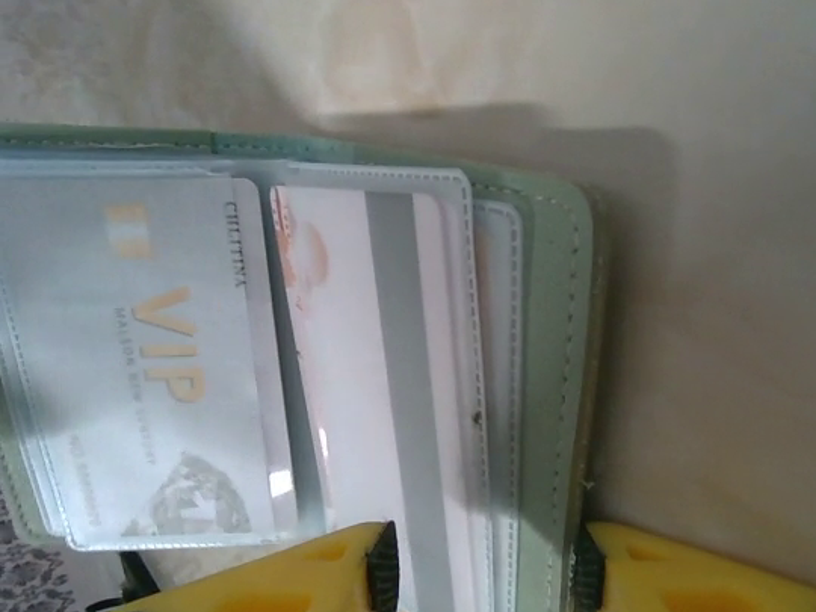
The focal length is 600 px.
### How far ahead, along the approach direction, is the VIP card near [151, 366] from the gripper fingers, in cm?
~4.5 cm

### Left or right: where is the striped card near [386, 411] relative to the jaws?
left

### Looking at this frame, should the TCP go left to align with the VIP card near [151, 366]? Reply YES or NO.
YES

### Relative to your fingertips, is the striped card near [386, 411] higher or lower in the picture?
higher

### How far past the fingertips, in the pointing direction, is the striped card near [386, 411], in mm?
~23 mm

